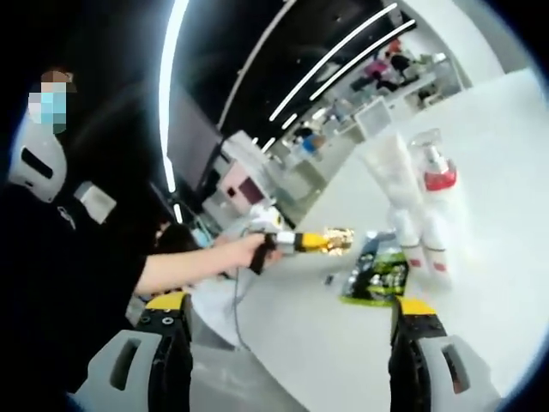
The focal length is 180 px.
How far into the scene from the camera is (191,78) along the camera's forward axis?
190.1 centimetres

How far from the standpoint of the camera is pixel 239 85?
2.846m

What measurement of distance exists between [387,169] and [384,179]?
0.045 feet

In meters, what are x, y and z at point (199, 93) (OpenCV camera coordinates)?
(-1.488, -2.087, 2.369)

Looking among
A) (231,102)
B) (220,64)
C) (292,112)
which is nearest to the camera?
(220,64)

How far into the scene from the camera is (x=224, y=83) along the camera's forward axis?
255.0cm

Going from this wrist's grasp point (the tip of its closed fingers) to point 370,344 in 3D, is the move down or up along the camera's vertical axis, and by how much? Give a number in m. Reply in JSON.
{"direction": "down", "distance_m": 0.109}

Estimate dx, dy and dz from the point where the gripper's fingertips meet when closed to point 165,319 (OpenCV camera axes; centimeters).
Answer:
(-7.3, -0.2, -6.1)

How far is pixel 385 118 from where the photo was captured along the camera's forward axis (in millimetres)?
1461

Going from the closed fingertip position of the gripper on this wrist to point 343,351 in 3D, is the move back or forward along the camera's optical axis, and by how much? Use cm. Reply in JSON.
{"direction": "forward", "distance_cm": 6.0}

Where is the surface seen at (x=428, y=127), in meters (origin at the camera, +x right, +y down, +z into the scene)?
(0.536, -0.330, 0.468)

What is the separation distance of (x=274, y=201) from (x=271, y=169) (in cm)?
355.1

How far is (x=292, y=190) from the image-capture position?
3936mm

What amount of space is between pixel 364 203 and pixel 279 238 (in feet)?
0.877

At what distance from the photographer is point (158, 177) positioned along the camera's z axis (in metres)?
3.238

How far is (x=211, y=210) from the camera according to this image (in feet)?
16.588

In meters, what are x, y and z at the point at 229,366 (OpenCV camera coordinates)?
(-0.107, 0.288, 0.244)

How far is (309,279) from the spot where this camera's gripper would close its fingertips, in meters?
0.286

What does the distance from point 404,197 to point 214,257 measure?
0.373 m

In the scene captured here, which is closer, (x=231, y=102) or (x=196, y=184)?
(x=196, y=184)

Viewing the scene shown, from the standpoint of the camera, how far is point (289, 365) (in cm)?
22.3

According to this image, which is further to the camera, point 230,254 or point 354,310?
point 230,254

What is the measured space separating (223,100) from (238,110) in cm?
74.7

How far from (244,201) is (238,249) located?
0.515 metres

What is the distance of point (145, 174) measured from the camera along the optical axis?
2.786 m

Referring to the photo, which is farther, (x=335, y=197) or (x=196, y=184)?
(x=196, y=184)

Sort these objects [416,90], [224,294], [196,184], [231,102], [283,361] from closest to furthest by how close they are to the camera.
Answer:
[283,361] < [224,294] < [196,184] < [416,90] < [231,102]
